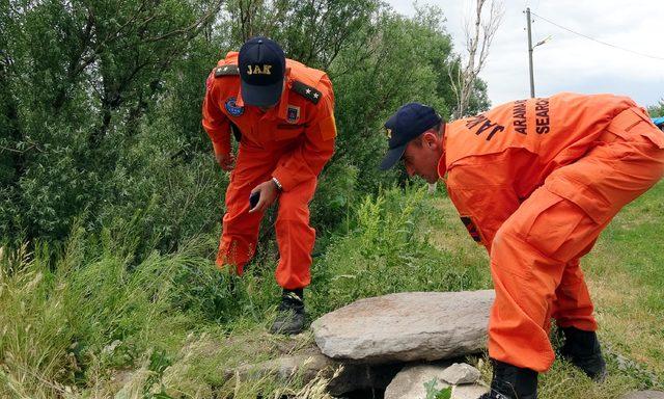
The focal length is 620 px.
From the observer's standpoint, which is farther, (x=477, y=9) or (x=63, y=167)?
(x=477, y=9)

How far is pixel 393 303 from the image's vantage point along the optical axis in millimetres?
3811

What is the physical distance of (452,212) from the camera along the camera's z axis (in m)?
11.9

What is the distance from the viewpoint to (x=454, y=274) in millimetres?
4594

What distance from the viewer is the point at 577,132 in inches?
112

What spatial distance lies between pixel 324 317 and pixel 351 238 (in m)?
2.79

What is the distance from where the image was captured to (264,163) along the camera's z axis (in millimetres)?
4035

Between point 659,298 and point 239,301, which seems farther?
point 659,298

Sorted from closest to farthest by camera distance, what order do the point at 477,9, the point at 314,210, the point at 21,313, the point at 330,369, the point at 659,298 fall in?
1. the point at 21,313
2. the point at 330,369
3. the point at 659,298
4. the point at 314,210
5. the point at 477,9

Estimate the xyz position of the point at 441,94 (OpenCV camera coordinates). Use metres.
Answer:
(5.46, -5.25, 30.94)

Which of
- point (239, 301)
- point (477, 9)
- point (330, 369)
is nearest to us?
point (330, 369)

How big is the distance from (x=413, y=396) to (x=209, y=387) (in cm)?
95

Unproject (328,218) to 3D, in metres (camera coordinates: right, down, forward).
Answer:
(-0.05, 0.24, 7.82)

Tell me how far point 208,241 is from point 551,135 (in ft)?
7.75

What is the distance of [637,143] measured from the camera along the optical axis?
2.72 meters

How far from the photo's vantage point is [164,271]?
3.40 m

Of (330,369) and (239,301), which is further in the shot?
(239,301)

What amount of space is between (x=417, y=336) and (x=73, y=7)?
294 centimetres

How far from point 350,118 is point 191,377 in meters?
4.81

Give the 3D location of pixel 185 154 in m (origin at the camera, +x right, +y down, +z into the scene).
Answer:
(-1.28, -0.39, 5.41)

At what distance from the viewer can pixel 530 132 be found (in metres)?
2.84

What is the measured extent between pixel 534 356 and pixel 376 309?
4.41 feet

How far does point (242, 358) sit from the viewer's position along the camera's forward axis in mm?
3219
